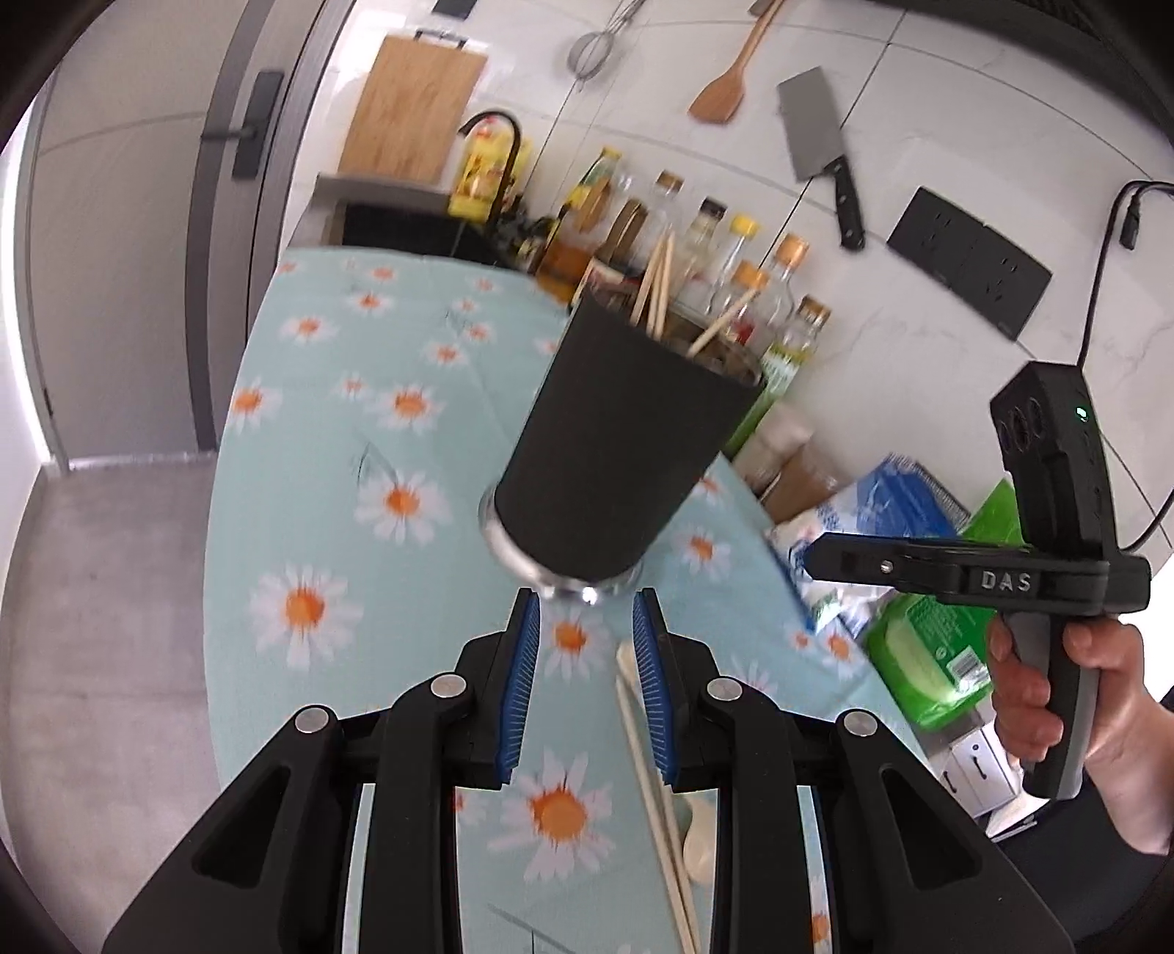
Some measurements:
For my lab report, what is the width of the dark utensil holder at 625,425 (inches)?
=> My estimate is 3.7 inches.
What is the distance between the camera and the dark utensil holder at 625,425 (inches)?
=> Depth: 7.9 inches.
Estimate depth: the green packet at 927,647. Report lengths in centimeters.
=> 30.2 centimeters, roughly.
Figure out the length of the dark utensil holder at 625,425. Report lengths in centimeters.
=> I'd put the dark utensil holder at 625,425 at 17.2 centimeters.
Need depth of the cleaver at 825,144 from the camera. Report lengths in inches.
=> It's roughly 14.3 inches from the lens.
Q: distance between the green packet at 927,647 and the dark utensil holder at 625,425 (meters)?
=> They're about 0.344 meters apart.
